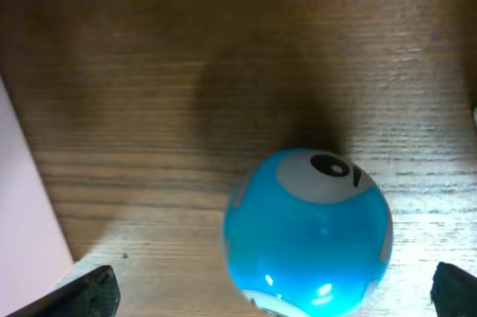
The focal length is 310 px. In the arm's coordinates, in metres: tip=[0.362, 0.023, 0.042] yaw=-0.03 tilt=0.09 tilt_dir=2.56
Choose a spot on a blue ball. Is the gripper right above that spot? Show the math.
Blue ball: at (309, 221)
Going straight down, the gripper lands at: (266, 282)
Offset right in the image ≈ 0.011 m
Offset up in the image ≈ 0.021 m
Image right, in the arm's axes = (cos(yaw), sin(yaw)) = (cos(-0.03), sin(-0.03)) = (1.000, -0.030)
Image up, in the arm's axes = (-sin(yaw), cos(yaw)) = (0.030, 1.000)
Move = offset right × image right + offset up × image up = 0.011 × (1.000, -0.030) + 0.021 × (0.030, 1.000) = (0.012, 0.021) m
Target = tip + move = (0.362, 0.023) + (0.012, 0.021) = (0.374, 0.044) m
Length of the move = √(0.012² + 0.021²) = 0.024 m
Lined up (within 0.02 m)? 0.024 ≥ 0.02, so no
